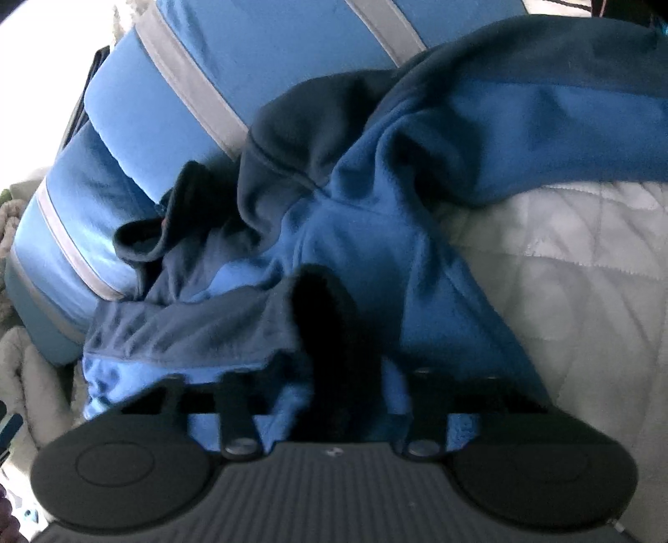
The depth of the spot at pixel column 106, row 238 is 400 millimetres.
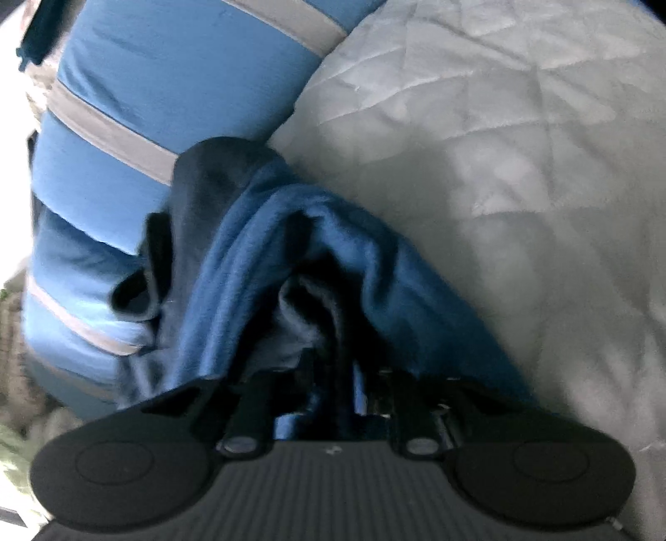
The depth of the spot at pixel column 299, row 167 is 253 millimetres.
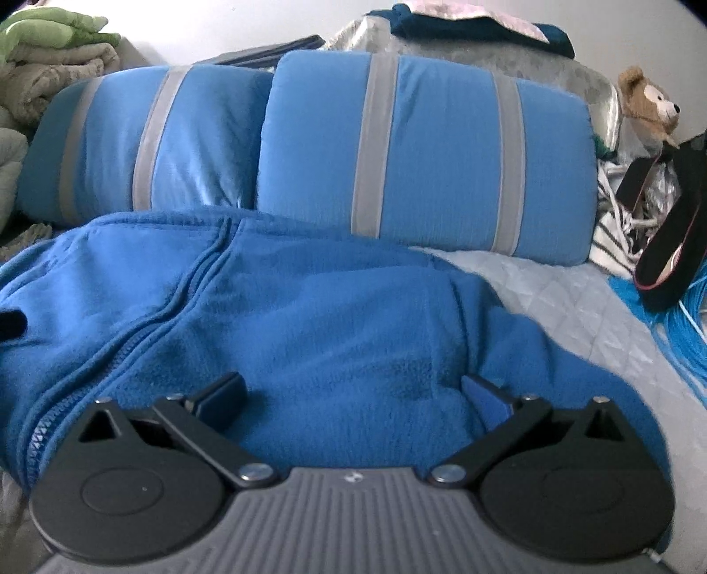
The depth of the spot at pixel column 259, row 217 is 322 millimetres.
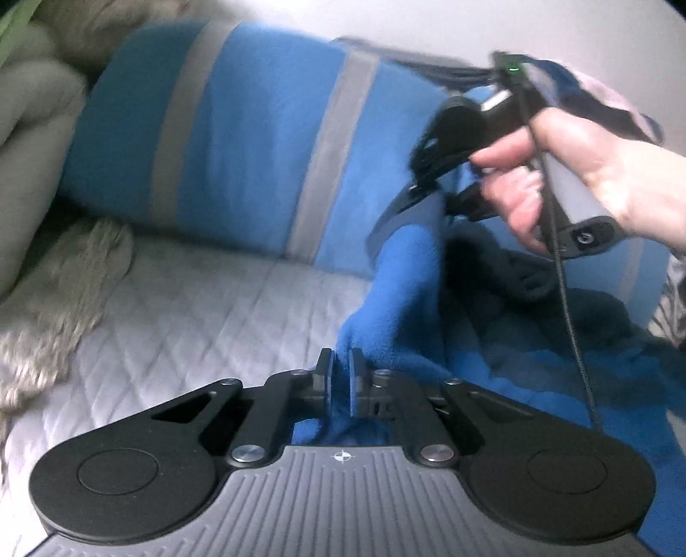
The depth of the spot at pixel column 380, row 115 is 368 millimetres.
